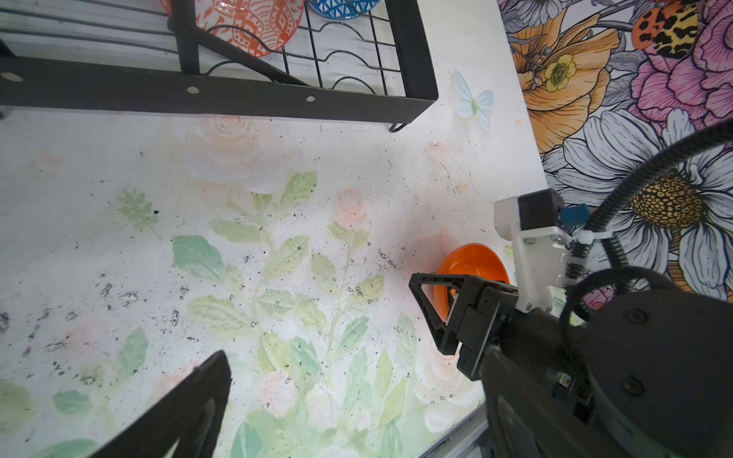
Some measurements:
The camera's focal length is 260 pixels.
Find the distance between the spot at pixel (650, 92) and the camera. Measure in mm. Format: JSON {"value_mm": 437}
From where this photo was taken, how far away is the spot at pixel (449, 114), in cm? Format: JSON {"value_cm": 42.0}
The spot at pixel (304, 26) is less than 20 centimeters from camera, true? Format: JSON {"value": false}
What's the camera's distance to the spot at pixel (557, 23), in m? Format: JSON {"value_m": 0.529}
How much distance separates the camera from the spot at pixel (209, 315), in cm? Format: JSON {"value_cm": 23.0}
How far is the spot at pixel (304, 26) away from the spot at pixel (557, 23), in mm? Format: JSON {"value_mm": 558}
